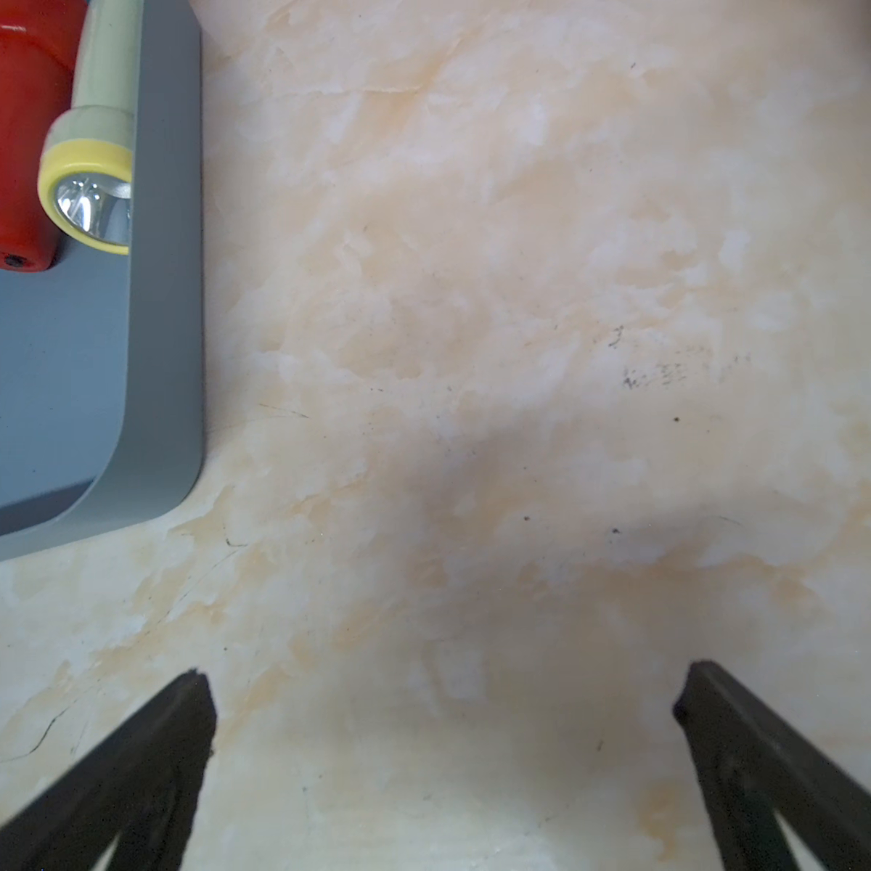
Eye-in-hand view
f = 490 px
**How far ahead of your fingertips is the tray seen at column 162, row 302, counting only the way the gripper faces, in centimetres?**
Around 10.8 centimetres to go.

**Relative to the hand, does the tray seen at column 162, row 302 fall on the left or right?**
That's left.

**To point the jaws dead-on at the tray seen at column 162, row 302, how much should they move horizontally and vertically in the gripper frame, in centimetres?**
Shift 10.3 centimetres to the left and 4.7 centimetres up.

